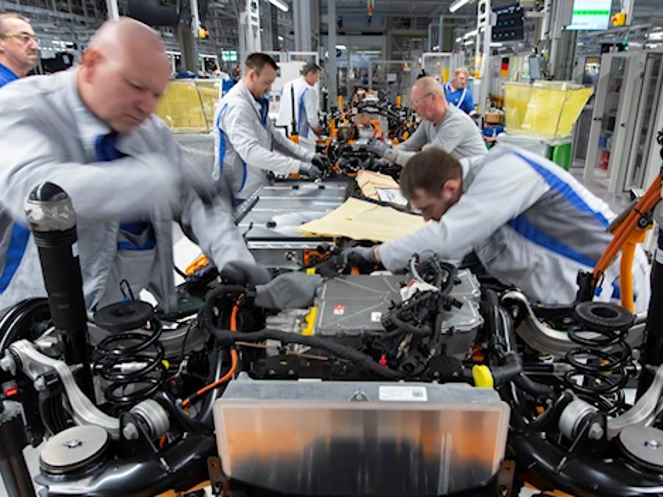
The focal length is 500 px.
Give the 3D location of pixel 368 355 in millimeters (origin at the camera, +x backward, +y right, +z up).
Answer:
(-1420, 105, -301)

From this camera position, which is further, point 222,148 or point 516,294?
point 222,148

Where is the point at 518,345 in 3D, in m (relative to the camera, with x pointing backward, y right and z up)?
(-1.80, 0.68, -0.35)

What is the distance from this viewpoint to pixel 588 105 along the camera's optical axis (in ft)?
32.1

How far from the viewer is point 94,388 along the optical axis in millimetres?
1395

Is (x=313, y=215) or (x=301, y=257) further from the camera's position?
(x=313, y=215)

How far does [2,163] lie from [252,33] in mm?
7745

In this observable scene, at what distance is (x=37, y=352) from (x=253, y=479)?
2.18 feet

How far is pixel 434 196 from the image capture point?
6.98ft

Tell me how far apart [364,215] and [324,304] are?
1198 millimetres

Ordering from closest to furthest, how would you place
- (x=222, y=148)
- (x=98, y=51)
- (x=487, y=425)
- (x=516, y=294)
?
(x=487, y=425) → (x=98, y=51) → (x=516, y=294) → (x=222, y=148)

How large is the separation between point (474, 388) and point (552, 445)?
31 centimetres

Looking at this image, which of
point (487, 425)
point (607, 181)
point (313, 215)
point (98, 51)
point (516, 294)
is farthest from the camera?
point (607, 181)

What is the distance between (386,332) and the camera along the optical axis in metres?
1.42

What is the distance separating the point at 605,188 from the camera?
8026mm

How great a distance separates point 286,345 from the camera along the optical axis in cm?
152

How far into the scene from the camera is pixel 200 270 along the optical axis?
92.4 inches

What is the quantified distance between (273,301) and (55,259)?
0.67m

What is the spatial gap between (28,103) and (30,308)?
0.57 meters

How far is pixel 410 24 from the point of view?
25237 mm

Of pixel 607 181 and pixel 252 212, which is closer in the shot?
pixel 252 212

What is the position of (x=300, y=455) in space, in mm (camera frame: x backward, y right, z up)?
(-1090, -65, -444)

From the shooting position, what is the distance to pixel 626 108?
7224 millimetres
